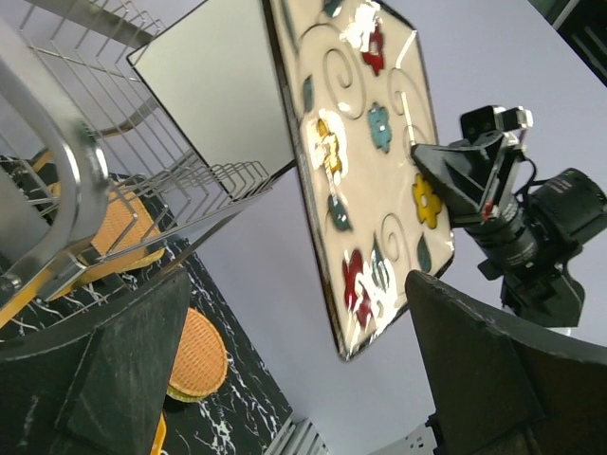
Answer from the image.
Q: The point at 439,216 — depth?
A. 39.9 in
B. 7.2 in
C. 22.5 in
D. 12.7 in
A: D
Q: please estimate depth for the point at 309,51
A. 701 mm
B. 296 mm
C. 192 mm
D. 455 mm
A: C
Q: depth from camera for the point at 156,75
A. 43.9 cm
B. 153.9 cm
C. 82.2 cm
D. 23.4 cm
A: A
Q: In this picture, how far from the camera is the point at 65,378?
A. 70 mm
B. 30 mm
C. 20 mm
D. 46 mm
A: A
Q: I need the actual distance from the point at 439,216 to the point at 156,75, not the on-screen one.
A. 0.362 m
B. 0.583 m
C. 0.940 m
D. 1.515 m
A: A
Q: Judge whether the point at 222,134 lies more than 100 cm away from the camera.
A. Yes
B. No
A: B
